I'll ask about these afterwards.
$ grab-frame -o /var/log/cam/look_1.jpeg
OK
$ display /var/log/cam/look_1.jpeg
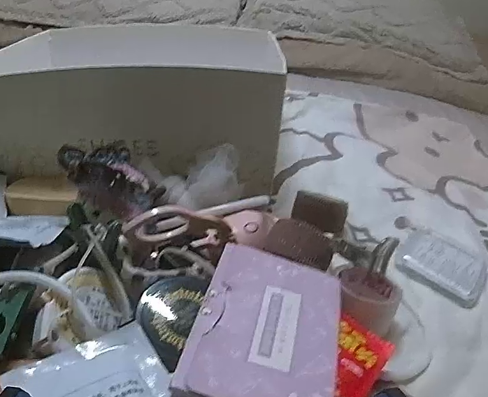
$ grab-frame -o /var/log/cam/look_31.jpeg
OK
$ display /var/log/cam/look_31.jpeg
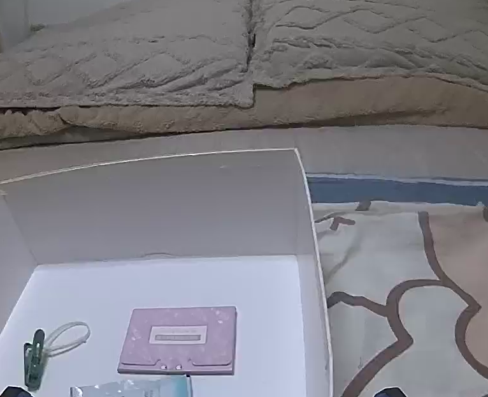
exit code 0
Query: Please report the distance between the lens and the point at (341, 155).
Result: 0.629 m
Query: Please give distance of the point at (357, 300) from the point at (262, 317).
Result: 0.086 m
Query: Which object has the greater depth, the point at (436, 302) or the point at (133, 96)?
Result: the point at (133, 96)
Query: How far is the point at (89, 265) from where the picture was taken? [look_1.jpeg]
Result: 0.194 m
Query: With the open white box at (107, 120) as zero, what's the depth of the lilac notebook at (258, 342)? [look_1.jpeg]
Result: -0.119 m
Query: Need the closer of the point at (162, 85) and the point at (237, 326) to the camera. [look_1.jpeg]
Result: the point at (237, 326)
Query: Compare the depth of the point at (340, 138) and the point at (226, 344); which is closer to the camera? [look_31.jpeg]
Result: the point at (226, 344)
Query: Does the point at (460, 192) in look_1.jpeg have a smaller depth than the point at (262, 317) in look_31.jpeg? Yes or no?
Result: no
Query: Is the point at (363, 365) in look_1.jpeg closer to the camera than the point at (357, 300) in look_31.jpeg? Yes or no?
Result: yes
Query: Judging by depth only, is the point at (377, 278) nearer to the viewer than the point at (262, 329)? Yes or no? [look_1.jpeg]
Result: no
